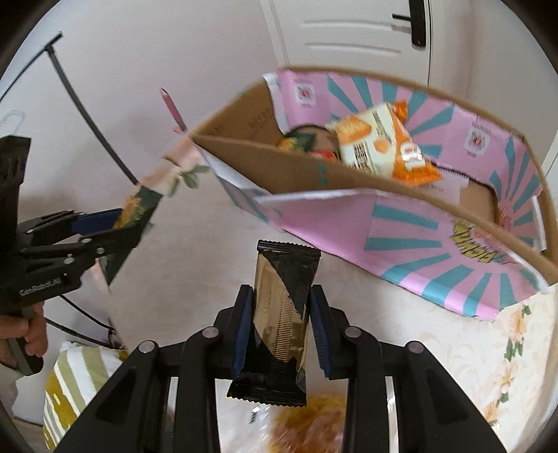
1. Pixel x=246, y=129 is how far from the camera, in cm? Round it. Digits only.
19
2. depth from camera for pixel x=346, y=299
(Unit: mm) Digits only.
159
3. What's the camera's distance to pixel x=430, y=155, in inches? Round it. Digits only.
7
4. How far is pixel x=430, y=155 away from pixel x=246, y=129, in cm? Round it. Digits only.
21
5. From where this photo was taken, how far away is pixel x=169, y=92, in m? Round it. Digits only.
0.59
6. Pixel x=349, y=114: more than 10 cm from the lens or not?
Yes
